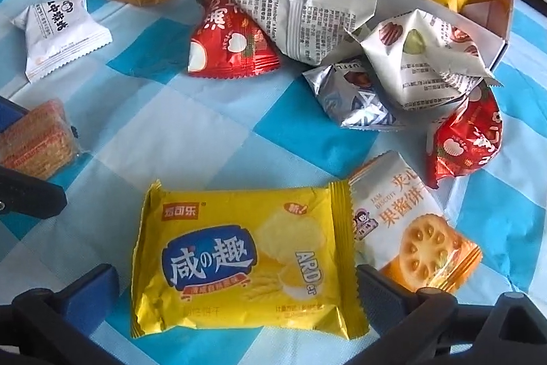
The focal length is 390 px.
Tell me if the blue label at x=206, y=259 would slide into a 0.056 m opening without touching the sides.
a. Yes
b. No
a. Yes
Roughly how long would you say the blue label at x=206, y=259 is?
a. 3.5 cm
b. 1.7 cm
a. 3.5 cm
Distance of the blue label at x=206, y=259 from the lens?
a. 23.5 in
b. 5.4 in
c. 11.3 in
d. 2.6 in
b. 5.4 in
